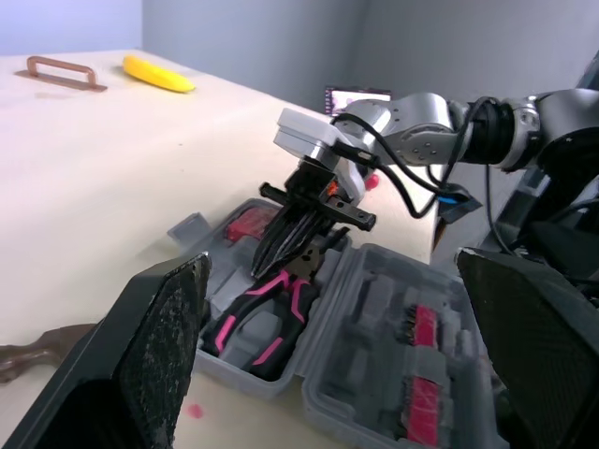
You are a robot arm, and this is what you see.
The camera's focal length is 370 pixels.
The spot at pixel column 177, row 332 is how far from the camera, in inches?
The camera is 3.1 in from the spot at pixel column 177, row 332.

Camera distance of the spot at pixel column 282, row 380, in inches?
The spot at pixel column 282, row 380 sits about 8.5 in away.

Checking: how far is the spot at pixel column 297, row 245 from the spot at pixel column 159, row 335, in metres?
~0.229 m

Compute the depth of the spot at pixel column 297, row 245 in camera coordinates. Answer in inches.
Looks like 11.7 in.

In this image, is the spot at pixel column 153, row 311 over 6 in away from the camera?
no

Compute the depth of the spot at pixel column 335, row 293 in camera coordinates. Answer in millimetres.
291 mm, roughly.

